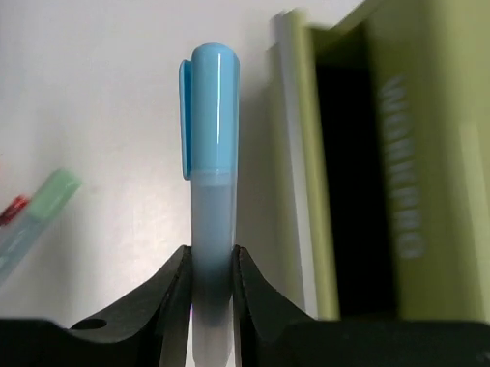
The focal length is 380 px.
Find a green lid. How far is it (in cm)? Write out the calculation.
Position in the image: (49, 200)
Endpoints: (35, 217), (70, 172)
Apparent size = sqrt((70 - 35)^2 + (217 - 172)^2) = 57 px
Actual size: about 4.6 cm
Depth = focal length * actual size / apparent size = 380 * 4.6 / 57 = 30.7 cm
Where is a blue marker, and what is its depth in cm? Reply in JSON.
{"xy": [211, 76], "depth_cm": 12.8}
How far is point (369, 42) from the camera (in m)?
0.29
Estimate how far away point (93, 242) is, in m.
0.33
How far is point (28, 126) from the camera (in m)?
0.32
